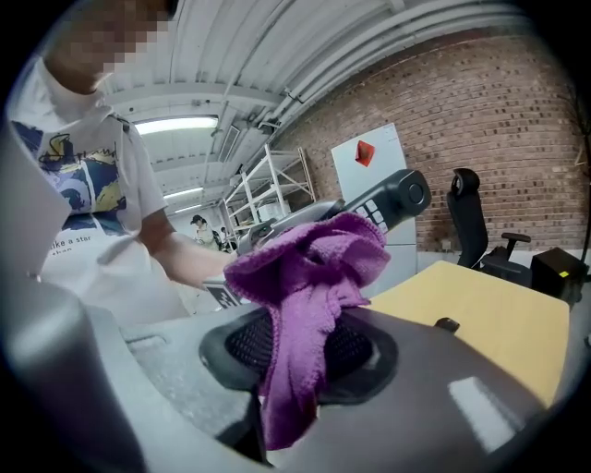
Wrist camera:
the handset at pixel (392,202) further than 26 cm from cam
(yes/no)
no

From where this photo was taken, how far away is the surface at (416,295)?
37.1 cm

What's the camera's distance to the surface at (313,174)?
191.7 cm

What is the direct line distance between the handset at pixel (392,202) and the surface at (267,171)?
226.3 cm

